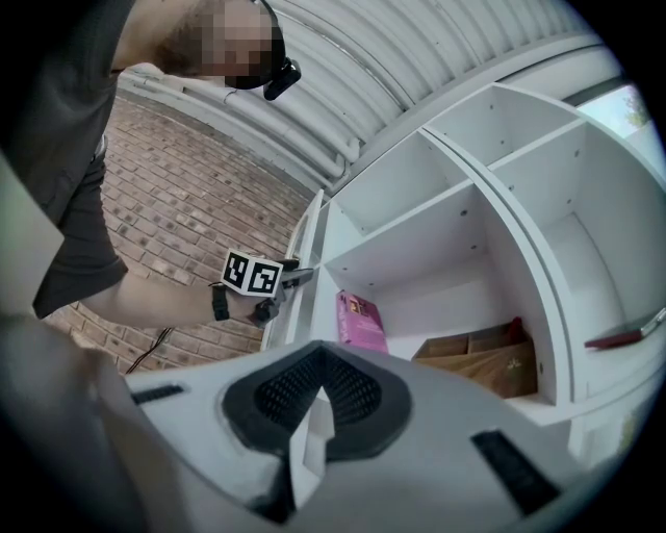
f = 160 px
Along the optical axis, what's the offset from the surface at column 369, row 237 to the surface at column 239, row 137?
Answer: 57.1 cm
Camera-to-surface at column 325, row 322 range?
Answer: 37.4 cm
How much more distant than the surface at column 251, row 135 is the surface at column 313, row 142?
Answer: 16.9 cm
If I'm looking through this camera, how far away is the surface at column 250, row 231?
Answer: 77.0 cm
